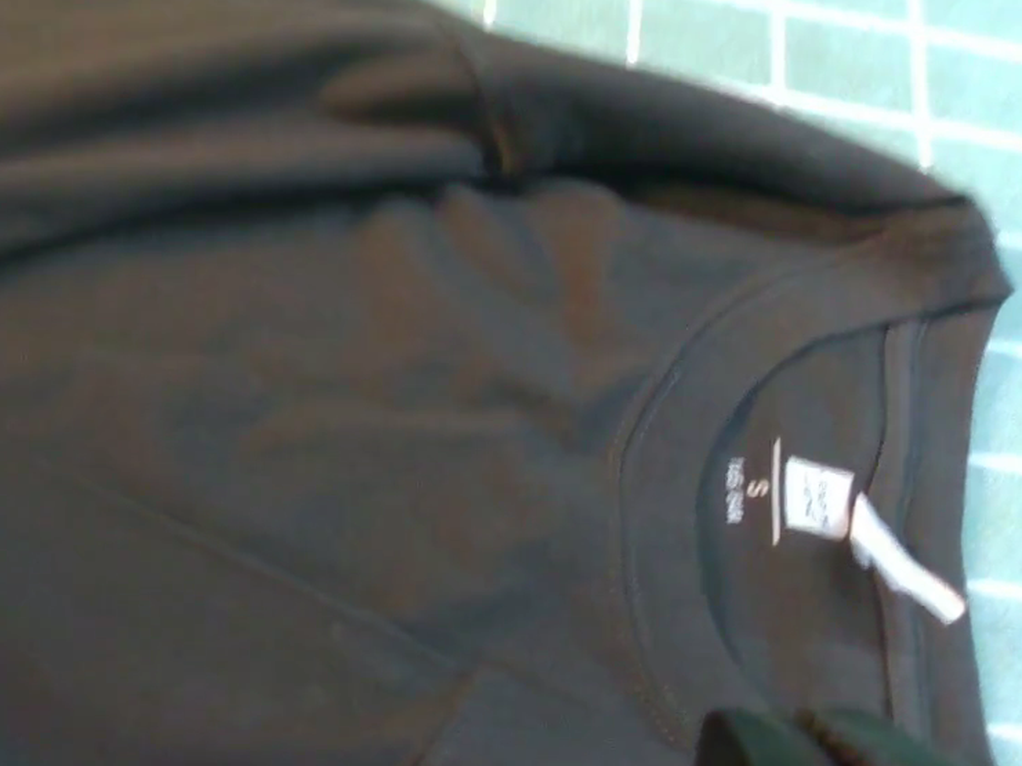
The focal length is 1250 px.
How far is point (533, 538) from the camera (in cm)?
34.1
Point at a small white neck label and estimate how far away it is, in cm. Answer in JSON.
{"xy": [818, 497], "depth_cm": 35.3}
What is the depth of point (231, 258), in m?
0.366
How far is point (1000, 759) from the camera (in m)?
0.336
